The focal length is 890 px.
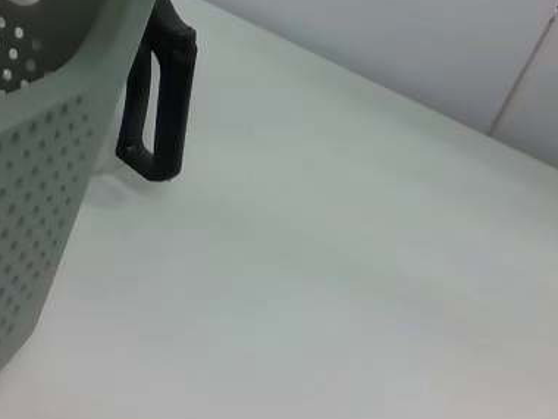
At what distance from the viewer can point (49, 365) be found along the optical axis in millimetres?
387

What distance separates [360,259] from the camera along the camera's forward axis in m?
0.57

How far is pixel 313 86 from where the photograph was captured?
32.22 inches

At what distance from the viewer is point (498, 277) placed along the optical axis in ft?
2.06

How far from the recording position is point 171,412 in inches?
15.49

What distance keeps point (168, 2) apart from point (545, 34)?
48.7 cm

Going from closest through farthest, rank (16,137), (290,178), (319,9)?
(16,137), (290,178), (319,9)

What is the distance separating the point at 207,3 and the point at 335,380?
1.823 feet

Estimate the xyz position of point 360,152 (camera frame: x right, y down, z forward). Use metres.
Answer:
(0.065, -0.046, 0.726)

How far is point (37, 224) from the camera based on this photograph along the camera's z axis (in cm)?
31.3

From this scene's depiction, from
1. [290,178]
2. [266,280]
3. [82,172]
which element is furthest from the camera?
[290,178]

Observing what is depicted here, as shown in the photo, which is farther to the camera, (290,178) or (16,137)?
(290,178)

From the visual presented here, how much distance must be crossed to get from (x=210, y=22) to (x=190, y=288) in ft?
1.47

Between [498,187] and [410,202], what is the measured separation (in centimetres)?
12.9

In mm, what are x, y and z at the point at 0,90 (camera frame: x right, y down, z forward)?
(-124, -53, 391)

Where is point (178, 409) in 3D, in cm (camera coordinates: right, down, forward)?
(-4.4, 8.8, 39.7)

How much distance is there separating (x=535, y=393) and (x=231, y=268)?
181mm

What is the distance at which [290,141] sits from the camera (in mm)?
690

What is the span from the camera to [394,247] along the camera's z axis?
606 mm

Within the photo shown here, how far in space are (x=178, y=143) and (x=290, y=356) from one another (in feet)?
0.45

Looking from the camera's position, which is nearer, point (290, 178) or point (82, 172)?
point (82, 172)

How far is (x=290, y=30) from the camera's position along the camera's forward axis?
0.93 meters

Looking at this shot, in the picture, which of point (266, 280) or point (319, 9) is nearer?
point (266, 280)
